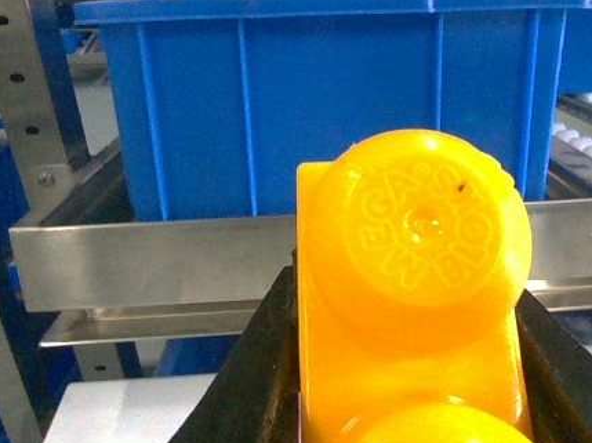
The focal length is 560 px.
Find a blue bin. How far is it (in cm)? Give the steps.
Position in the image: (342, 84)
Opposite edges: (116, 111), (557, 94)
Size in the image = √((557 − 116)² + (111 − 94)²) = 441 px
Physical size ≈ 31.6 cm
Depth = focal length × physical size ÷ size in the image = 560 × 31.6 ÷ 441 = 40.1 cm
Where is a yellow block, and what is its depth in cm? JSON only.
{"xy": [418, 304], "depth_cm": 6.6}
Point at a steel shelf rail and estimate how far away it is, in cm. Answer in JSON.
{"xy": [218, 260], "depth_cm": 42.2}
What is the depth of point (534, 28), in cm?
38.7
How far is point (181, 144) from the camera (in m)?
0.40
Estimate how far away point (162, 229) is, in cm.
41.1
